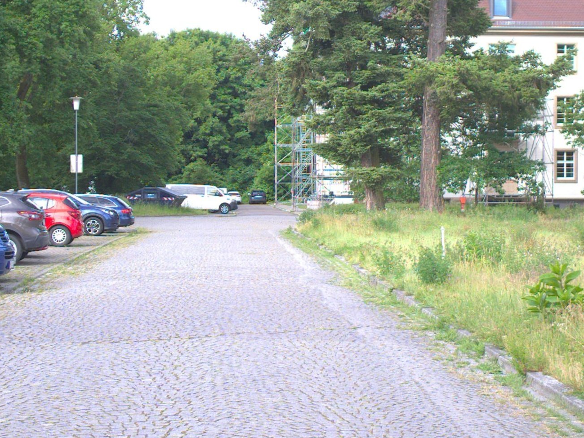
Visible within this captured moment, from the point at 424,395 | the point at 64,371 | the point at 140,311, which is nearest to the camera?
the point at 424,395

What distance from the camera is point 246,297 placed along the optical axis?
21.6 metres

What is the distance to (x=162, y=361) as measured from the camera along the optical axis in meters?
13.7

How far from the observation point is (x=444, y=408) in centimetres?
1118

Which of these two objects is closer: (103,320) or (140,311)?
(103,320)

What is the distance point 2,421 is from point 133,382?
2239 mm

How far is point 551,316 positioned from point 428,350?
1.27m

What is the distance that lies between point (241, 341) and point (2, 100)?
59807mm

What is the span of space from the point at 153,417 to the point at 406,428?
5.49 feet

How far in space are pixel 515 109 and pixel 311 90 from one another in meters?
8.99

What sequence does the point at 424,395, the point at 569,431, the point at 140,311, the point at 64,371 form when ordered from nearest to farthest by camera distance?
the point at 569,431
the point at 424,395
the point at 64,371
the point at 140,311

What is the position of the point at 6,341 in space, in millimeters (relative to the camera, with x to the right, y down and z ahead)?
(-2948, 1254, 15885)

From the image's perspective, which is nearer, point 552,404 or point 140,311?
point 552,404

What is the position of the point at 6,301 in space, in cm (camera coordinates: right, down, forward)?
(-419, 121, 2254)

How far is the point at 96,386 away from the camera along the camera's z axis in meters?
11.9

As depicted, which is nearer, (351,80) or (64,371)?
(64,371)

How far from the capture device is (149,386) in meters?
11.9

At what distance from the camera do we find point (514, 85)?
61398 mm

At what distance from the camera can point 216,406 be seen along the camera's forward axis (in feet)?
35.1

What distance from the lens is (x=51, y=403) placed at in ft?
36.1

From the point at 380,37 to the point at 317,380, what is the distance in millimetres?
52677

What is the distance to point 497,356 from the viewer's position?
1485 centimetres

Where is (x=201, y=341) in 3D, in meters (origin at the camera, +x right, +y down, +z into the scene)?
(-0.92, 1.23, 15.51)
